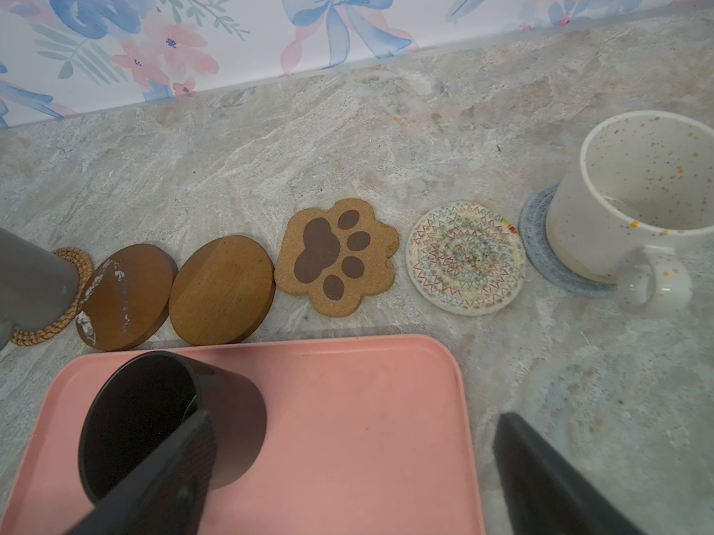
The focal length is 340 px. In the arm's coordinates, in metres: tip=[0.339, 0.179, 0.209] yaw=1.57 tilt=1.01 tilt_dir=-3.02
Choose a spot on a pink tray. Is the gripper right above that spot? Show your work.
Pink tray: pixel (369, 485)
Where the gripper would land: (400, 442)
Offset right in the image ≈ -0.025 m
Offset up in the image ≈ -0.025 m
Image right, in the arm's axes = (cos(yaw), sin(yaw)) = (cos(1.57), sin(1.57)) = (0.001, 1.000)
Image up, in the arm's axes = (-sin(yaw), cos(yaw)) = (-1.000, 0.001)
Move = offset right × image right + offset up × image up = -0.025 × (0.001, 1.000) + (-0.025) × (-1.000, 0.001) = (0.025, -0.025) m
Target = tip + move = (0.339, 0.179) + (0.025, -0.025) = (0.364, 0.154) m
Length of the move = √(0.025² + (-0.025)²) = 0.035 m
Lined up (within 0.02 m)? 0.035 ≥ 0.02, so no
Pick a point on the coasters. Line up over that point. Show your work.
Coasters: pixel (220, 289)
Where the gripper would land: (400, 442)
Offset right in the image ≈ -0.166 m
Offset up in the image ≈ 0.126 m
Image right, in the arm's axes = (cos(yaw), sin(yaw)) = (cos(1.57), sin(1.57)) = (0.001, 1.000)
Image up, in the arm's axes = (-sin(yaw), cos(yaw)) = (-1.000, 0.001)
Move = offset right × image right + offset up × image up = -0.166 × (0.001, 1.000) + 0.126 × (-1.000, 0.001) = (-0.126, -0.166) m
Target = tip + move = (0.339, 0.179) + (-0.126, -0.166) = (0.213, 0.013) m
Length of the move = √((-0.126)² + (-0.166)²) = 0.208 m
Lined up before the move (within 0.02 m)? 0.208 ≥ 0.02, so no
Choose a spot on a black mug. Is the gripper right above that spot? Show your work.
Black mug: pixel (147, 407)
Where the gripper would land: (400, 442)
Offset right in the image ≈ -0.179 m
Offset up in the image ≈ 0.023 m
Image right, in the arm's axes = (cos(yaw), sin(yaw)) = (cos(1.57), sin(1.57)) = (0.001, 1.000)
Image up, in the arm's axes = (-sin(yaw), cos(yaw)) = (-1.000, 0.001)
Move = offset right × image right + offset up × image up = -0.179 × (0.001, 1.000) + 0.023 × (-1.000, 0.001) = (-0.023, -0.179) m
Target = tip + move = (0.339, 0.179) + (-0.023, -0.179) = (0.316, 0.000) m
Length of the move = √((-0.023)² + (-0.179)²) = 0.180 m
Lined up (within 0.02 m)? 0.180 ≥ 0.02, so no
